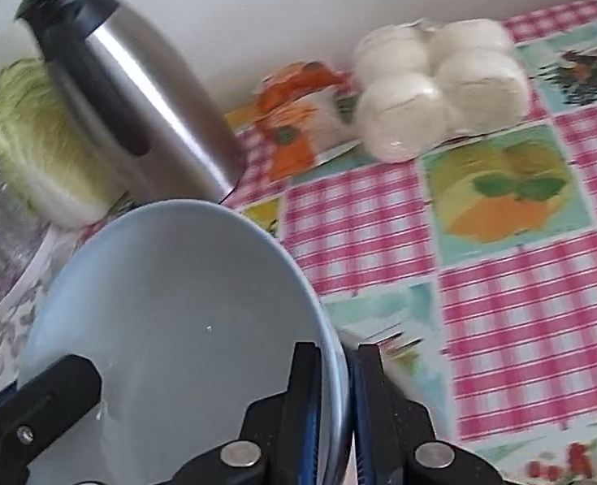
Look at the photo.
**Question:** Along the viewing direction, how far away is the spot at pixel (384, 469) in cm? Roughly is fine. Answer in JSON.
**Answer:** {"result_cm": 8}

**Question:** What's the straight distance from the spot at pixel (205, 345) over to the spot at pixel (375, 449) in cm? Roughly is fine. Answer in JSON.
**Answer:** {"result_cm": 8}

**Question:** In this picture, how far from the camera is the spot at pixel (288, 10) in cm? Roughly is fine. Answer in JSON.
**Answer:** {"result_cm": 53}

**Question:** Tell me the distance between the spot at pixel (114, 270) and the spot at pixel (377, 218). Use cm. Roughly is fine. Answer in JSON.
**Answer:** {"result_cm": 27}

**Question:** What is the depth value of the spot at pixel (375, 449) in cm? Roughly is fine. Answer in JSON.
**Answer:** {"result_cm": 8}

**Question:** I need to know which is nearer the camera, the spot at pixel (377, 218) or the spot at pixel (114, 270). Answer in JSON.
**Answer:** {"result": "spot at pixel (114, 270)"}

